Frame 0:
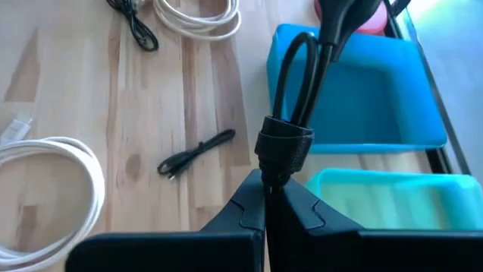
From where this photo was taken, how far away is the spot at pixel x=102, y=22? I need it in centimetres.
37.4cm.
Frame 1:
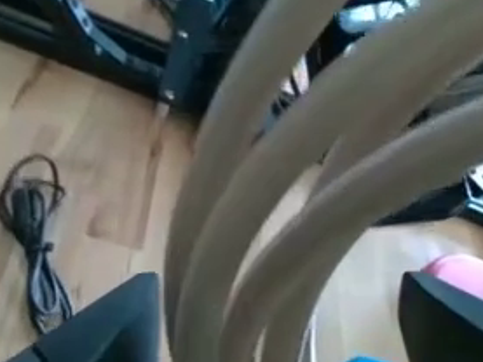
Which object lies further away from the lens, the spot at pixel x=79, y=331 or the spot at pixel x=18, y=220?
The spot at pixel x=18, y=220.
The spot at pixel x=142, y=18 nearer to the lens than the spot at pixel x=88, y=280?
No.
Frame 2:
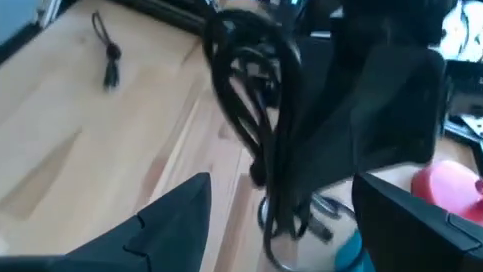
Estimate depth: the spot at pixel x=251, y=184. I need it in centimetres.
41.0cm.
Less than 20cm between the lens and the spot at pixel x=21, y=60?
No.
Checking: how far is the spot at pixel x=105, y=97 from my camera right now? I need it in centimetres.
42.3cm.
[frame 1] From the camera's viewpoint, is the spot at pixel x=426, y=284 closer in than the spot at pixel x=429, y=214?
Yes.
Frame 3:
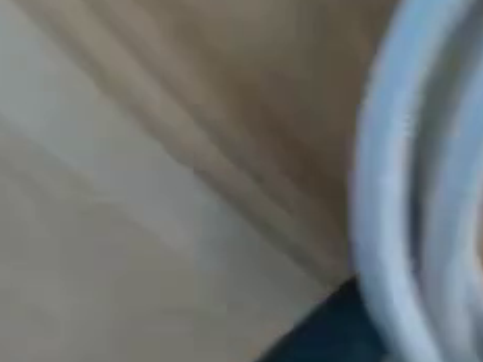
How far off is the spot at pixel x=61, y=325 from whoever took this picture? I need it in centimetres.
11.4cm.
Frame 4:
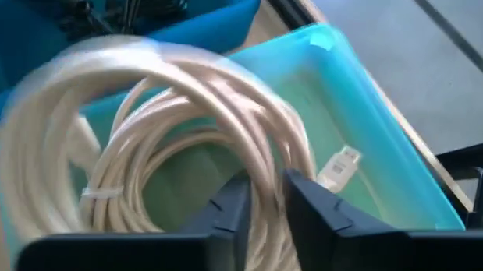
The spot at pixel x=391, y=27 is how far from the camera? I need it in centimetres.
133.7cm.
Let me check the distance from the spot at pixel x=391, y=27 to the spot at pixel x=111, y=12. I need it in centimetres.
151.3cm.
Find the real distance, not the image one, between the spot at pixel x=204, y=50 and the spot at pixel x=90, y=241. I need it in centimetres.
22.3cm.
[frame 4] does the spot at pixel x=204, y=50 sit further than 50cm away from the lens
No.
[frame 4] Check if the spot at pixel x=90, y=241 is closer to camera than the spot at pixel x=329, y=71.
Yes.
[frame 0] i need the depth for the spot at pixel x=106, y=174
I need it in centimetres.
30.8cm.
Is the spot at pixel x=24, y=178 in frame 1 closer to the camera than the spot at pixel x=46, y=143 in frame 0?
No.
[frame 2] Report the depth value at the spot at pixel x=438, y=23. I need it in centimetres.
15.1cm.
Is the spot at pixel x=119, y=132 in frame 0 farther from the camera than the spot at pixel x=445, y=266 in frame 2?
Yes.
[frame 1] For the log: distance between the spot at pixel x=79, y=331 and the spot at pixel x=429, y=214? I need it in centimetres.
8.8cm.
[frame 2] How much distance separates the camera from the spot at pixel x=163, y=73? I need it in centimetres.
47.7cm.
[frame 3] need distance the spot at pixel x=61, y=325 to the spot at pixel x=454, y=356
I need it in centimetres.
6.1cm.
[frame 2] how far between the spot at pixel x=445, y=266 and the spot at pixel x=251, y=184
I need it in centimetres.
35.1cm.
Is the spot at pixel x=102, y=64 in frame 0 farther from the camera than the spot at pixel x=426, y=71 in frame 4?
No.
